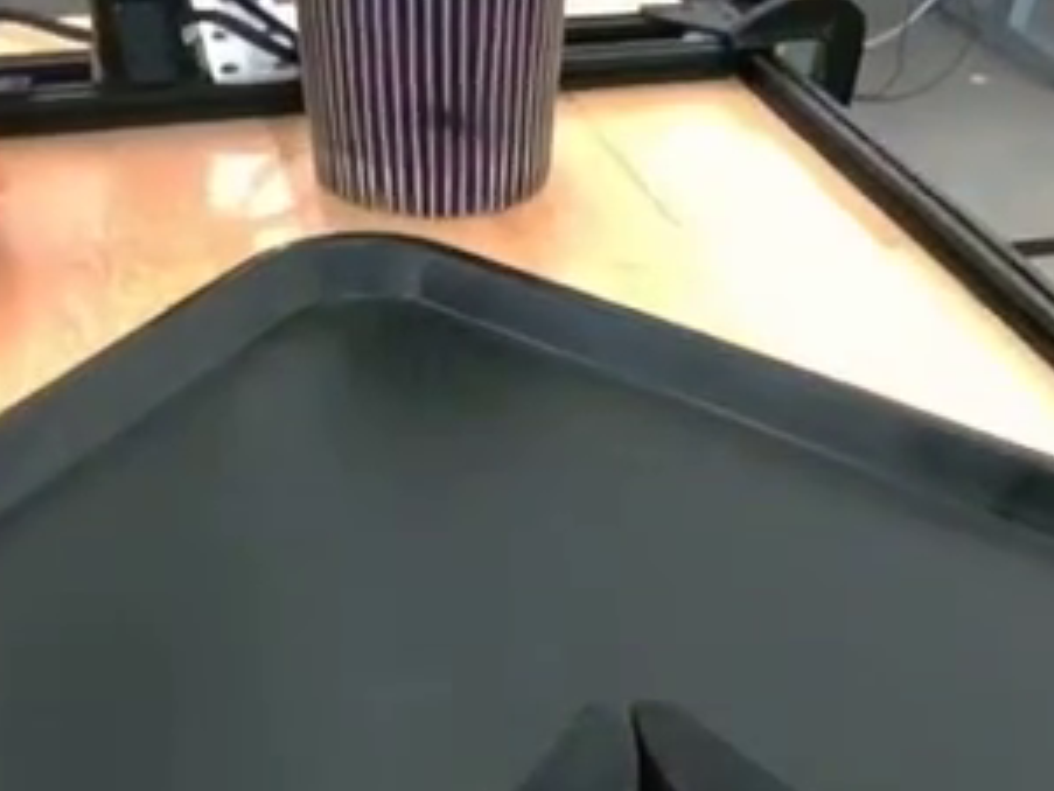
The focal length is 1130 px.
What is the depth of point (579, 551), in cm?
39.3
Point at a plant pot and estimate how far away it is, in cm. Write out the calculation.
Pixel: (425, 50)
Edges: (301, 79), (556, 90)
Size in the image = √((556 - 301)² + (90 - 79)²) = 255 px
Real size ≈ 12.2 cm
Depth = focal length · real size / size in the image = 1130 · 12.2 / 255 = 54.1 cm
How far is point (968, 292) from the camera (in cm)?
52.4
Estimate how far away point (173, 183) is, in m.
0.576
